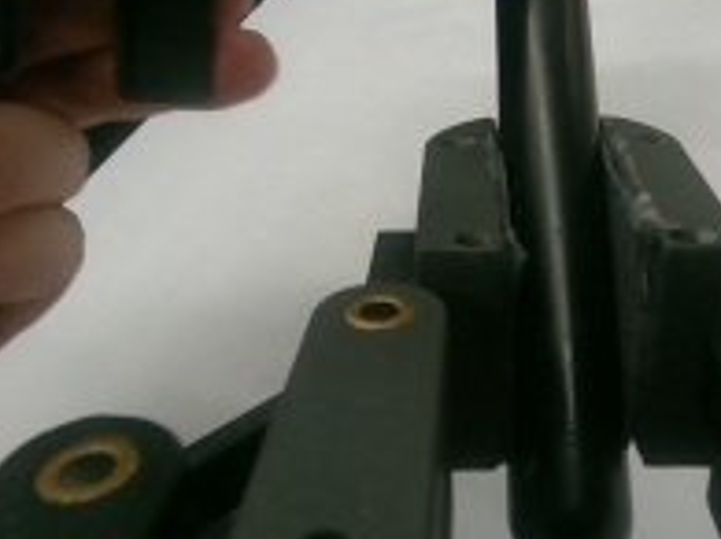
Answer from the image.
Please report the distance between the lens and the point at 105,396. Roughly 318 mm
Please report the distance between the lens and the point at 478,201. Roughly 84 mm
Please report the distance between the lens and the point at 567,86. Roughly 83 mm
Please report the distance between the lens and the point at 275,478. Roughly 56 mm
Please report the distance between the lens and the point at 600,31. Roughly 281 mm
Please report the distance between the lens and the point at 693,60. Roughly 237 mm
At what distance from the camera does the point at 297,49 appear? Roughly 455 mm
